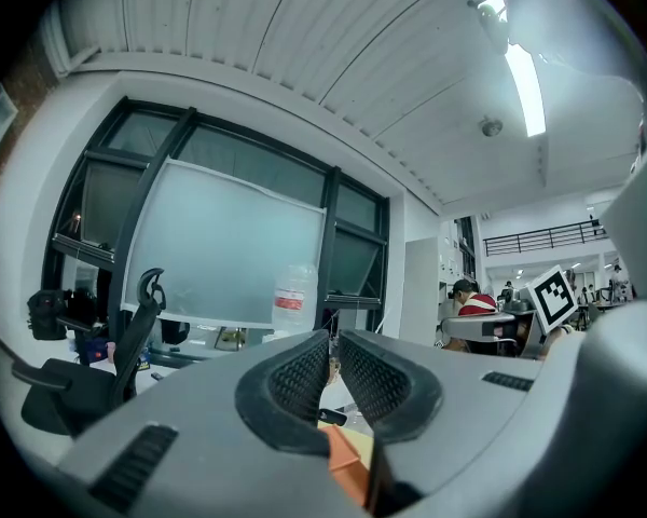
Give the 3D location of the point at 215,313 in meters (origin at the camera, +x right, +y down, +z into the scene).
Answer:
(-0.868, 0.440, 1.148)

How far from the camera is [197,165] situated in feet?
3.589

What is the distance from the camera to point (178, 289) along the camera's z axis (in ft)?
3.325

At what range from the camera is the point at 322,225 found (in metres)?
1.696

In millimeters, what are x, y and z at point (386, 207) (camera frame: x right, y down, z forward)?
(922, -750, 2225)

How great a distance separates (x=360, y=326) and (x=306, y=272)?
64.62 inches

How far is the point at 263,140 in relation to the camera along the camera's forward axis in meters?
1.406

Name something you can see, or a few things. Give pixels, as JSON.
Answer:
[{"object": "orange box", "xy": [345, 460]}]

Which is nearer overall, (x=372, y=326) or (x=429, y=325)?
(x=429, y=325)

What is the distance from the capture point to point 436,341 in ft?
4.879

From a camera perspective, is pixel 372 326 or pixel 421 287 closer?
pixel 421 287

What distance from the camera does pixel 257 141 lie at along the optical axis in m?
1.397

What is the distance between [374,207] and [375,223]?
25.0 centimetres

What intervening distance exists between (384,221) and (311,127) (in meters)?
1.530

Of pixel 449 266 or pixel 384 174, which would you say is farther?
pixel 384 174

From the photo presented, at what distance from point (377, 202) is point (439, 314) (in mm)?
1729

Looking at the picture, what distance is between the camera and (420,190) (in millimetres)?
2172

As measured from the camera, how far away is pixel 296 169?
167.0cm
